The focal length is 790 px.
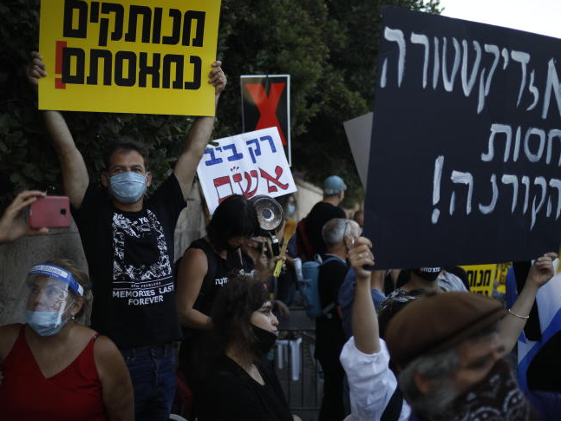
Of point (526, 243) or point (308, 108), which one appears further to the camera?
point (308, 108)

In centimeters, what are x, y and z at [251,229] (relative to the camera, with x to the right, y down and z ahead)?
(-18, 12, 478)

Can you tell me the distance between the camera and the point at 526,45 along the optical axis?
10.6 feet

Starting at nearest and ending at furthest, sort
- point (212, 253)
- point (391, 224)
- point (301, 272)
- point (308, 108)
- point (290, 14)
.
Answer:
point (391, 224), point (212, 253), point (301, 272), point (290, 14), point (308, 108)

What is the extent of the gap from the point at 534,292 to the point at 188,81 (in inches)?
80.4

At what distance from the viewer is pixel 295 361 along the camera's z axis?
8.63 metres

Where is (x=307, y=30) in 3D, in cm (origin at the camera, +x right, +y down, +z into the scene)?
(42, -283, 1245)

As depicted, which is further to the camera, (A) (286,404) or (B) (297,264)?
(B) (297,264)

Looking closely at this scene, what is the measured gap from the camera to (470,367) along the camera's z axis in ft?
6.62

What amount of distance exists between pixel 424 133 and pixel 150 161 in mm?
2372

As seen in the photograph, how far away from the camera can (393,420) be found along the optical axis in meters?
2.75

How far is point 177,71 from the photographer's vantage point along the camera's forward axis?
13.6 feet

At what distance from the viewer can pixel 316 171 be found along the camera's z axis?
19.1m

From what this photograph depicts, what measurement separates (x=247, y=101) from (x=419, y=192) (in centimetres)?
579

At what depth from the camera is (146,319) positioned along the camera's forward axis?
153 inches

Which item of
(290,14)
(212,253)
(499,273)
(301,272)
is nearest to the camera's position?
(212,253)

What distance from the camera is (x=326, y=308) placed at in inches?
229

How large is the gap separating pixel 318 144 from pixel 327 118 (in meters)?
0.93

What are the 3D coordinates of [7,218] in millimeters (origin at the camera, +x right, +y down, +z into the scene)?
(-922, 26, 2664)

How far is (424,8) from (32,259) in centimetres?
1478

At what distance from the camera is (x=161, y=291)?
396cm

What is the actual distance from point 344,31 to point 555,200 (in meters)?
13.0
